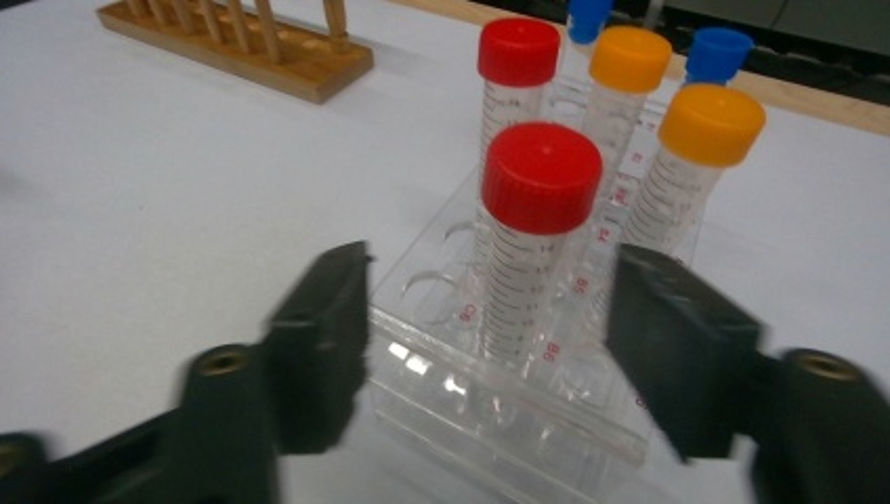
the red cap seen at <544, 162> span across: 0.7 inches
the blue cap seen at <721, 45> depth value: 5.3 inches
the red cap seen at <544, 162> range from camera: 3.1 inches
